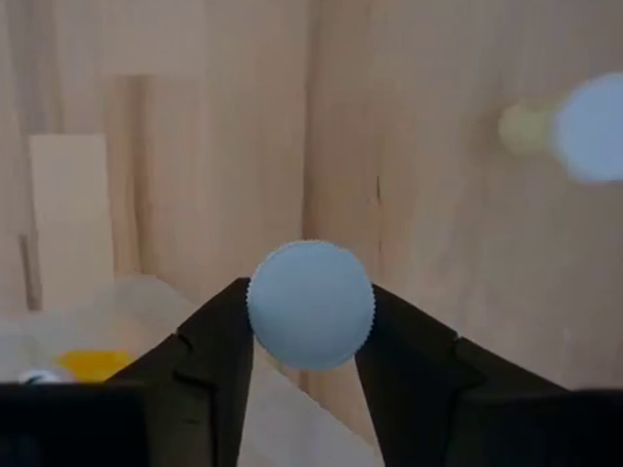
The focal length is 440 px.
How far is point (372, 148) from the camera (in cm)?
17.6
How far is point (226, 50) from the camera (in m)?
0.178
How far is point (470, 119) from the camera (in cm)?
16.7
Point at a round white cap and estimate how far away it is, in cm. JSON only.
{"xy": [618, 117], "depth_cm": 10.5}
